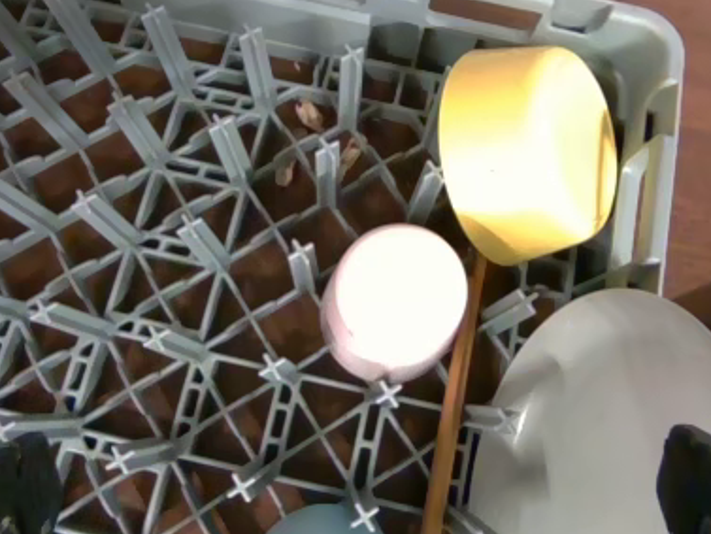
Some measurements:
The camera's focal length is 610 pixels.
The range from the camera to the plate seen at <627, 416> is 10.2 inches.
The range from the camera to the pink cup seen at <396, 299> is 10.6 inches.
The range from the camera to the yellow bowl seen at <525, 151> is 11.0 inches.
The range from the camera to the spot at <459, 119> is 11.6 inches.
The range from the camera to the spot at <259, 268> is 14.6 inches.
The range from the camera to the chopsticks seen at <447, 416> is 13.2 inches.
